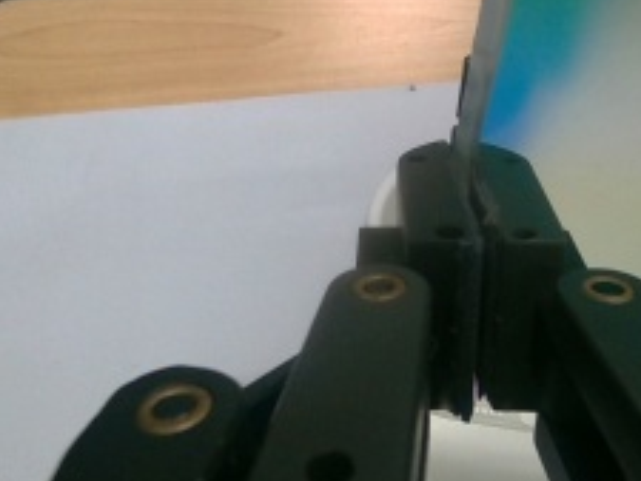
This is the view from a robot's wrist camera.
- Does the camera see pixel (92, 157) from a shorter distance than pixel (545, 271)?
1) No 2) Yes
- 1) No
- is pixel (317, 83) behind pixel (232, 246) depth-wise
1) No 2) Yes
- 2) Yes
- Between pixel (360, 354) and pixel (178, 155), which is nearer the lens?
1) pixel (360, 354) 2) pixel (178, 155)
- 1) pixel (360, 354)
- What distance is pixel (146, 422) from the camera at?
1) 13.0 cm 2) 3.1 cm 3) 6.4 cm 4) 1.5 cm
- 3) 6.4 cm
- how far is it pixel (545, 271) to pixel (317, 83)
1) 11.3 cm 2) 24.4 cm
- 2) 24.4 cm
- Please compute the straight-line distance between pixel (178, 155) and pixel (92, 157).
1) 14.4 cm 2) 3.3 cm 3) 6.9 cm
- 2) 3.3 cm
